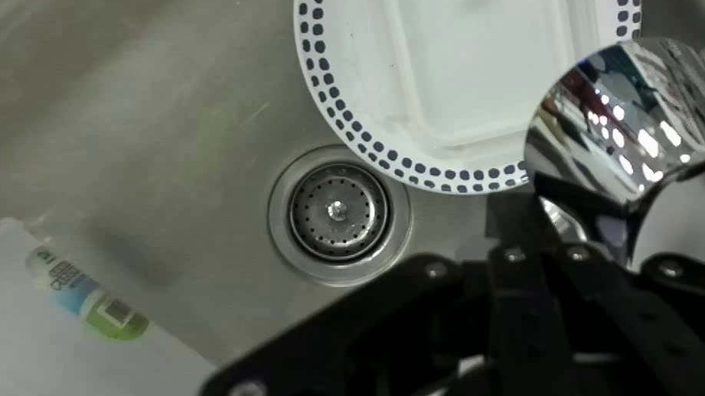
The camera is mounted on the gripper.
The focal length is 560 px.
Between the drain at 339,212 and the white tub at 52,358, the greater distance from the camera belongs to the drain.
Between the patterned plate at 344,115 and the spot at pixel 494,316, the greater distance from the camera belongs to the patterned plate at 344,115.
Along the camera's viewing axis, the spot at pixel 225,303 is 18.8 inches out.
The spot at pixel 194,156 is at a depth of 17.5 inches.
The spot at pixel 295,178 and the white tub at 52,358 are 8.0 inches apart.
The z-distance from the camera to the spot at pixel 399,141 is 17.2 inches.
